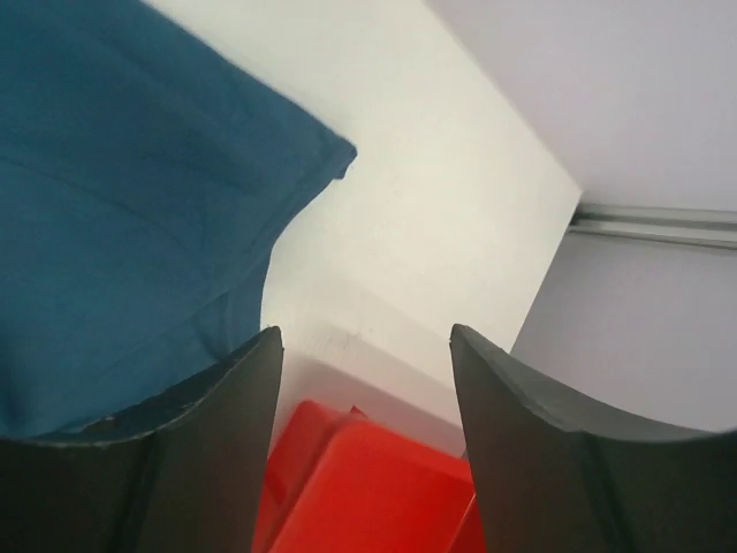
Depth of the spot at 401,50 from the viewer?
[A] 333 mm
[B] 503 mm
[A] 333 mm
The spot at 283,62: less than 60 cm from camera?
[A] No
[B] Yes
[B] Yes
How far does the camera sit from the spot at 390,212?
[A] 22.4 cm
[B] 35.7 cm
[B] 35.7 cm
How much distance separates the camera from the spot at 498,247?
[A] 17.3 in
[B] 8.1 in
[A] 17.3 in
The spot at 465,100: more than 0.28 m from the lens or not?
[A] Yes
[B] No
[A] Yes
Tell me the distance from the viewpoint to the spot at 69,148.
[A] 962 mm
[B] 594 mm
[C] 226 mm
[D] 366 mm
[C] 226 mm
